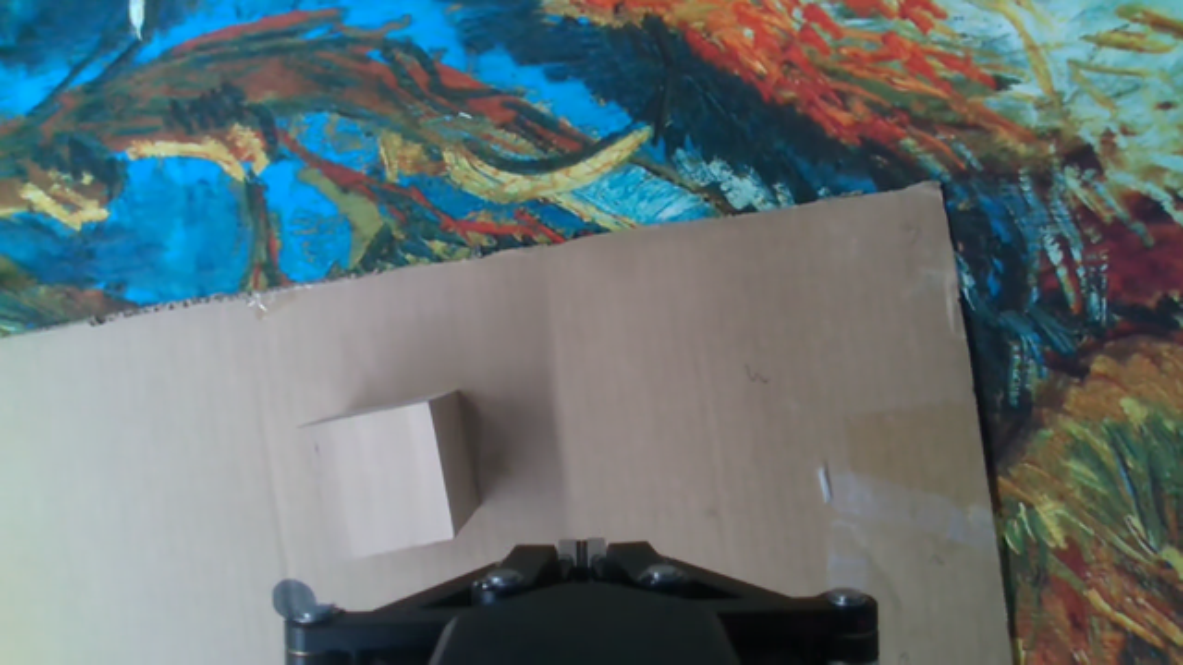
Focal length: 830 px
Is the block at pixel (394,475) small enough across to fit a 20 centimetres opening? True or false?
True
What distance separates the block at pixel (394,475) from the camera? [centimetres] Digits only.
35.8
